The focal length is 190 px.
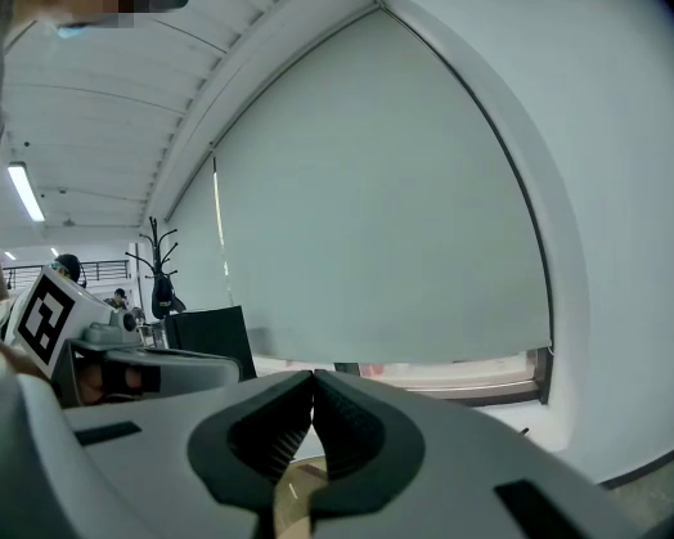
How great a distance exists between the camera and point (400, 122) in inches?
27.11

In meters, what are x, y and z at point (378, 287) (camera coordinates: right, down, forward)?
(0.170, 0.072, 0.782)

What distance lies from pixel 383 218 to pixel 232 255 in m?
1.116

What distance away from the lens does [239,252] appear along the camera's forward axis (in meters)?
1.261

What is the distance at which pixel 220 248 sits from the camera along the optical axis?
4.604ft

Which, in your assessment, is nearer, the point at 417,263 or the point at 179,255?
the point at 417,263

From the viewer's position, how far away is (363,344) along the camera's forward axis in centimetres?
82.3

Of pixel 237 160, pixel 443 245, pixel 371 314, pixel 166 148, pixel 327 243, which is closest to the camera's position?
pixel 443 245

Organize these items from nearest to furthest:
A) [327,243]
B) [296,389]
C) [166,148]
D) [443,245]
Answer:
[296,389] → [443,245] → [327,243] → [166,148]

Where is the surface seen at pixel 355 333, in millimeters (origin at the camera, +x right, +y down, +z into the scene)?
(86, 286, 843)

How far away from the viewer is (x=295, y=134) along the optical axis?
962mm

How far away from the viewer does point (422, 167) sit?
670mm

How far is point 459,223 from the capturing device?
2.040 ft

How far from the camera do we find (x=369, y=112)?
74.6 centimetres

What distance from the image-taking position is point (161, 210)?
2105 millimetres

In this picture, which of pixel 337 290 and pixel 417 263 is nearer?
pixel 417 263

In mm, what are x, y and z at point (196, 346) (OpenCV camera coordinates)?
(-615, 339, 691)

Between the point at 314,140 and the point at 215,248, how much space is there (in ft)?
3.848

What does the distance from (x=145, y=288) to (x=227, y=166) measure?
10.723 feet

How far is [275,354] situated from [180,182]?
7.393 ft

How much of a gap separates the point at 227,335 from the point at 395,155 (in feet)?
3.662

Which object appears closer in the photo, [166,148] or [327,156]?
[327,156]

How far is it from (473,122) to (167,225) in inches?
139.03
